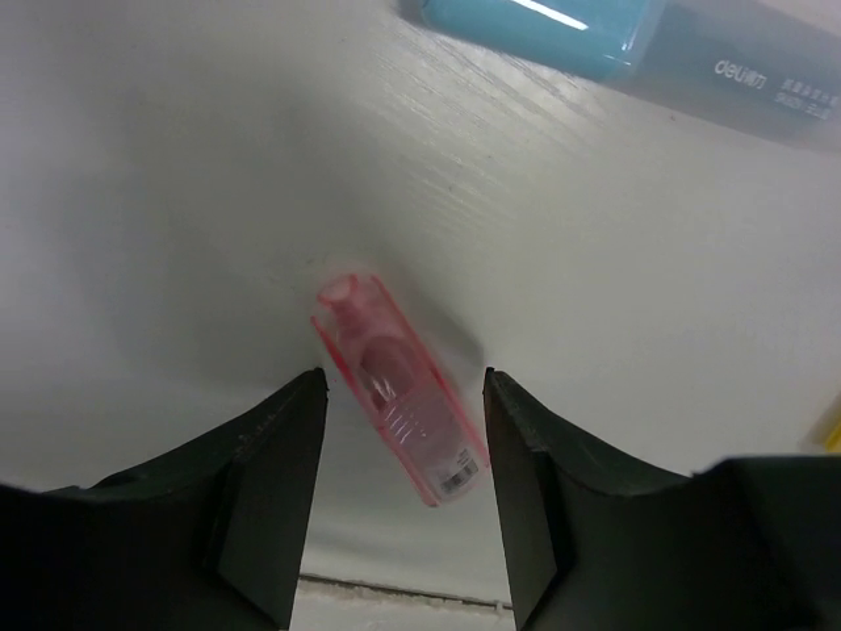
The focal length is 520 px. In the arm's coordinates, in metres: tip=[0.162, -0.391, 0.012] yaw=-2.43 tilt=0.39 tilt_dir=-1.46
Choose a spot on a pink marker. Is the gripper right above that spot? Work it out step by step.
Pink marker: pixel (389, 371)
Where the gripper would land: (401, 380)
Offset right in the picture: about -0.005 m
Offset up in the picture: about 0.010 m
Picture right, in the arm's axes = (cos(yaw), sin(yaw)) = (cos(-2.43), sin(-2.43)) = (-0.757, -0.653)
Picture up, in the arm's axes = (-sin(yaw), cos(yaw)) = (0.653, -0.757)
Move = offset right * picture right + offset up * picture up = -0.005 * (-0.757, -0.653) + 0.010 * (0.653, -0.757) = (0.010, -0.004) m
Target = tip + move = (0.162, -0.391) + (0.010, -0.004) = (0.172, -0.395) m
Length of the move = sqrt(0.010^2 + (-0.004)^2) = 0.011 m
Lined up (within 0.02 m)? 0.011 < 0.02, so yes
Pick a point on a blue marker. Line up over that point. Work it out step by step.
Blue marker: pixel (737, 65)
Where the gripper would land: (401, 380)
Offset right in the picture: about 0.076 m
Offset up in the picture: about 0.082 m
Picture right, in the arm's axes = (cos(yaw), sin(yaw)) = (cos(-2.43), sin(-2.43)) = (-0.757, -0.653)
Picture up, in the arm's axes = (-sin(yaw), cos(yaw)) = (0.653, -0.757)
Move = offset right * picture right + offset up * picture up = 0.076 * (-0.757, -0.653) + 0.082 * (0.653, -0.757) = (-0.004, -0.112) m
Target = tip + move = (0.162, -0.391) + (-0.004, -0.112) = (0.158, -0.503) m
Length of the move = sqrt((-0.004)^2 + (-0.112)^2) = 0.112 m
Already lined up (within 0.02 m)? 0.112 >= 0.02, so no
